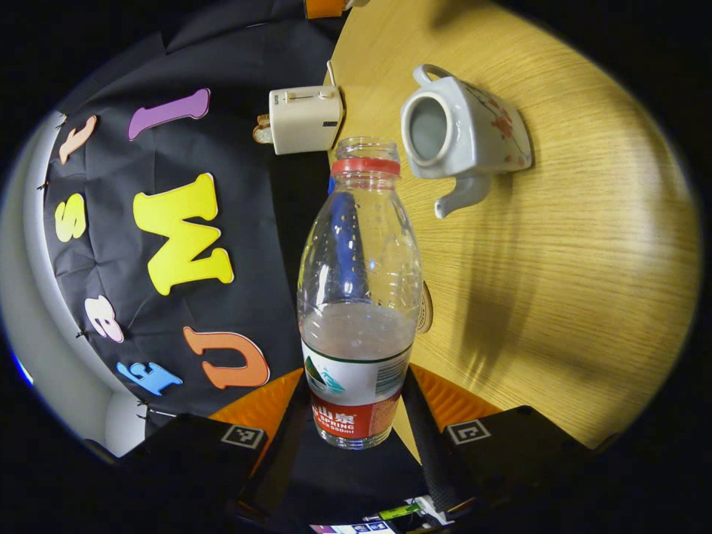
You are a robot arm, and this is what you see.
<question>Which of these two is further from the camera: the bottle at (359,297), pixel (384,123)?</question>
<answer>Pixel (384,123) is farther.</answer>
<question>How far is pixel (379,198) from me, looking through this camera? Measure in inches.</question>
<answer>3.8 inches from the camera.</answer>
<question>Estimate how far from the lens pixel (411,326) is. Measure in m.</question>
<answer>The camera is 0.102 meters from pixel (411,326).</answer>
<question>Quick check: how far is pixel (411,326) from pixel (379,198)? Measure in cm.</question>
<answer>I get 6.6 centimeters.</answer>
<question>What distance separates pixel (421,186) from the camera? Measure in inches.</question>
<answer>Estimated at 9.0 inches.</answer>
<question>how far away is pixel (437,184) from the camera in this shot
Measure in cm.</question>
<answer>It's about 20.2 centimeters away.</answer>
